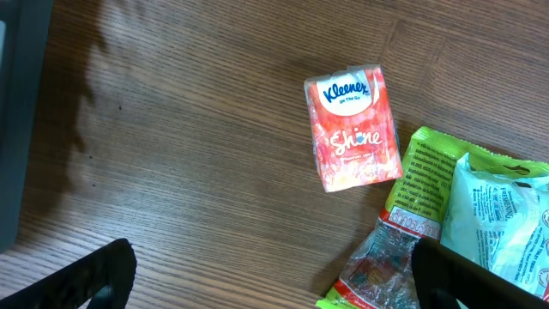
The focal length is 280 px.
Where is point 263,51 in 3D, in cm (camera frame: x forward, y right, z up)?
(19.6, -0.8, 7.3)

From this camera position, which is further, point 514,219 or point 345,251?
point 345,251

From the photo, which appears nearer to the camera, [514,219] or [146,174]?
[514,219]

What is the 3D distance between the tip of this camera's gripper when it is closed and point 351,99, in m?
0.112

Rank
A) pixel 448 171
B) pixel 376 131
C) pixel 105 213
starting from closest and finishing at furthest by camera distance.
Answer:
pixel 376 131 → pixel 448 171 → pixel 105 213

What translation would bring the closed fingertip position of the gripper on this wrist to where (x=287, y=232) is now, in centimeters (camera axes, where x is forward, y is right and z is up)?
(13.2, 1.1, -2.9)

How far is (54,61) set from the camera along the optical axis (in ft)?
0.642

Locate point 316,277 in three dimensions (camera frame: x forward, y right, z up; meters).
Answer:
(0.237, 0.035, -0.105)

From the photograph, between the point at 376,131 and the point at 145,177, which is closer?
the point at 376,131

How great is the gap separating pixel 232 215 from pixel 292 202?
4.9cm

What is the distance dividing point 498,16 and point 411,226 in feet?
0.523

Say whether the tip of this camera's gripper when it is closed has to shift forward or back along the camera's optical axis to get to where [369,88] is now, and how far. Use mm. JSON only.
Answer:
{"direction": "forward", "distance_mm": 74}

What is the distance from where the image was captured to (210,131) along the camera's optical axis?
0.208 meters

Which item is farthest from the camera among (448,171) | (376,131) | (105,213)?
(105,213)

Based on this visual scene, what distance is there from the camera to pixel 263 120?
0.207 metres

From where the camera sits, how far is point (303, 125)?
0.682ft

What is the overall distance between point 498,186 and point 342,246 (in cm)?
11.7

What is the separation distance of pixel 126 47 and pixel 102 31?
0.062 feet

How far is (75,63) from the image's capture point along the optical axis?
196mm

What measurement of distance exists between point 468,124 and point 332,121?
0.380ft

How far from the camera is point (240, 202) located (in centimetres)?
22.1

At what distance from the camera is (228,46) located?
0.640 feet

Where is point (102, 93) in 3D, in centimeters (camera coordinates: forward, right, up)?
(20.1, -12.6, 4.5)

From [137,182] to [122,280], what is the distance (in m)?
0.142

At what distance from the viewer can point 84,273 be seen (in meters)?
0.071

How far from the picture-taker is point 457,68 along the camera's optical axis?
200 mm

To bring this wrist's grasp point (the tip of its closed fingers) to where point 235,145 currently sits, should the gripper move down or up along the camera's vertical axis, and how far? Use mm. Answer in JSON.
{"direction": "up", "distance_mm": 41}
